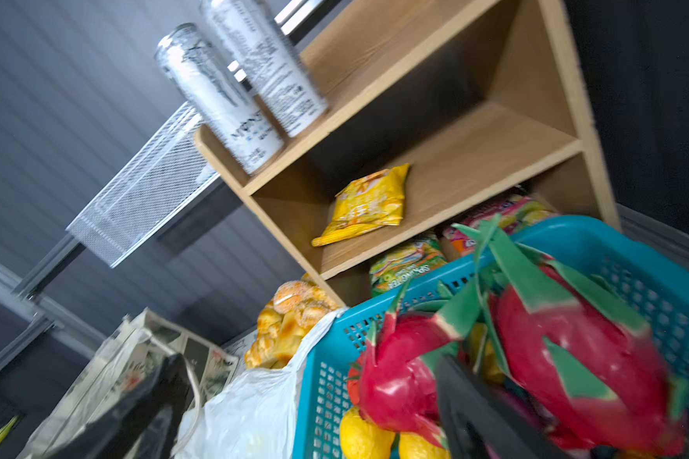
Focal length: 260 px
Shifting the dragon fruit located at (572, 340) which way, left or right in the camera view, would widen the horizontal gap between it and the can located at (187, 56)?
right
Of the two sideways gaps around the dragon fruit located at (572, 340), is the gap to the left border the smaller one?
no
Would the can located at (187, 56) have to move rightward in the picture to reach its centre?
yes
